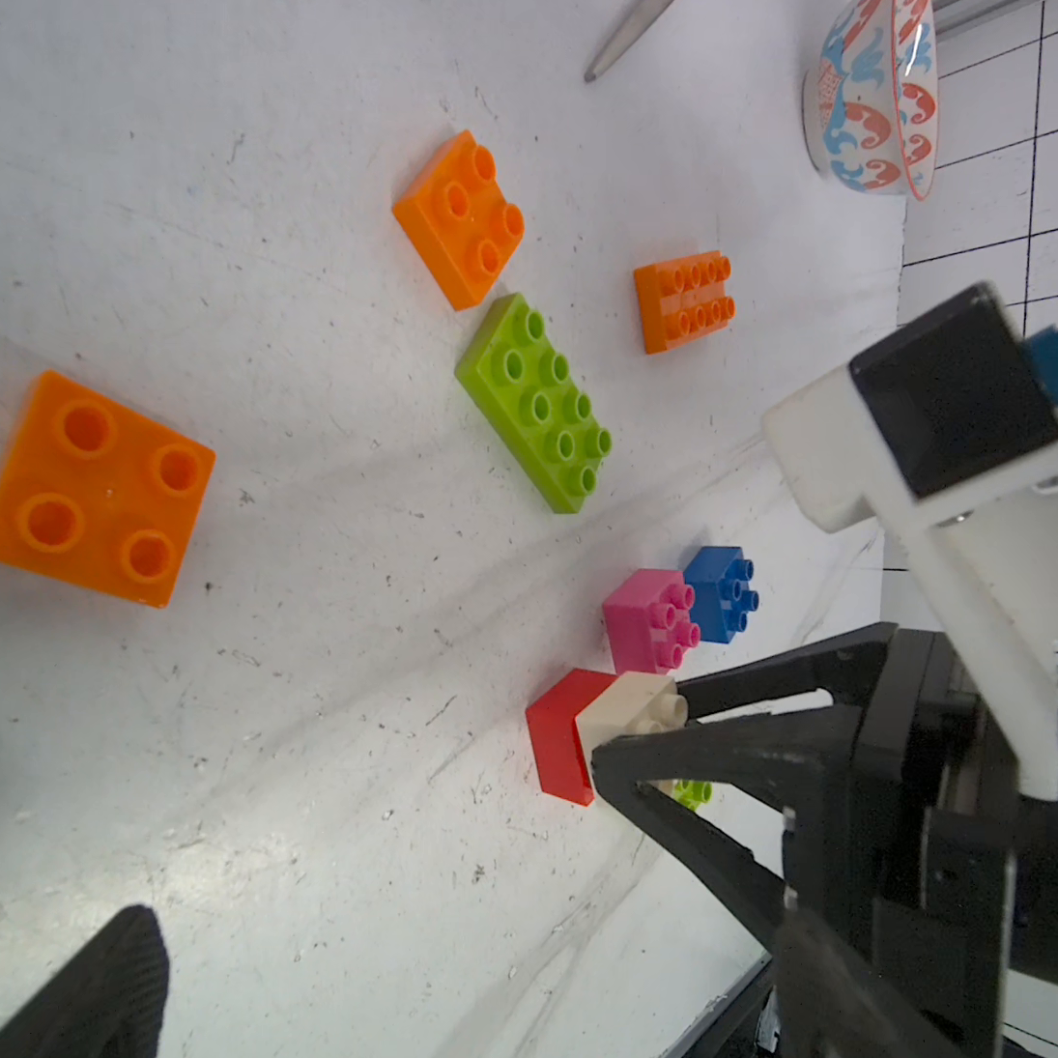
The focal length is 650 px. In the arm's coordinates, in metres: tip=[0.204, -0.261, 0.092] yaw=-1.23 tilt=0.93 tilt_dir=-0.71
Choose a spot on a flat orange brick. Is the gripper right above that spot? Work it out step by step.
Flat orange brick: pixel (97, 488)
Where the gripper would land: (220, 801)
Error right in the picture ≈ -0.026 m
Error up in the picture ≈ 0.063 m
Picture right, in the arm's axes = (cos(yaw), sin(yaw)) = (cos(-1.23), sin(-1.23)) = (0.334, -0.942)
Picture up, in the arm's axes = (-sin(yaw), cos(yaw)) = (0.942, 0.334)
Move = error right × picture right + error up × picture up = -0.026 × (0.334, -0.942) + 0.063 × (0.942, 0.334) = (0.051, 0.046) m
Goal = tip + move = (0.204, -0.261) + (0.051, 0.046) = (0.255, -0.215) m
Distance to move = √(0.051² + 0.046²) = 0.069 m
Lined up (within 0.02 m)? 0.069 ≥ 0.02, so no
